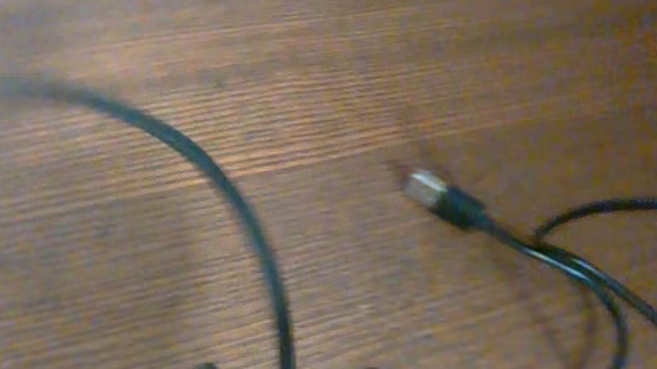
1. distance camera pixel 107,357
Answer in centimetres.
15.9cm.
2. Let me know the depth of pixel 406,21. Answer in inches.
9.9in.
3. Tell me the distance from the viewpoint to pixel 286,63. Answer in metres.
0.226m.
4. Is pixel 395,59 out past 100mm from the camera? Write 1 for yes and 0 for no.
1
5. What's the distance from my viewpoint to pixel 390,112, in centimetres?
22.5cm.
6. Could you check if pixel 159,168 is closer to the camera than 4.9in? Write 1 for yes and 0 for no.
0
